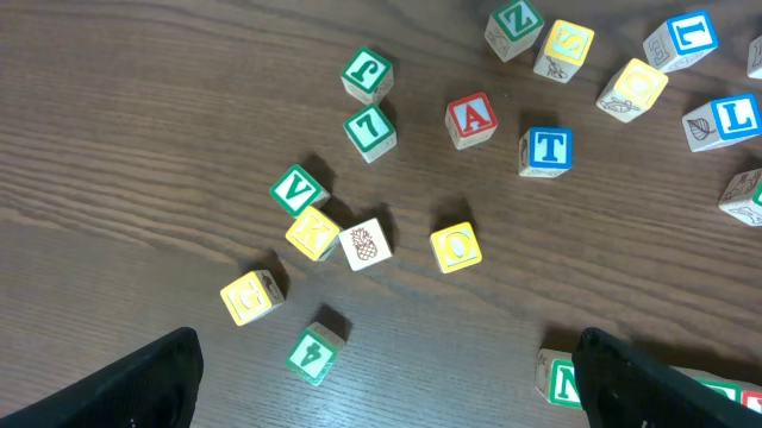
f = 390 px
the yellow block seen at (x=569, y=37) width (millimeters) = 31
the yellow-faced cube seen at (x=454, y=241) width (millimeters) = 30
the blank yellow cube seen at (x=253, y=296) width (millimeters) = 38
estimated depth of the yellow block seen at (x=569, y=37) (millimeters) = 287
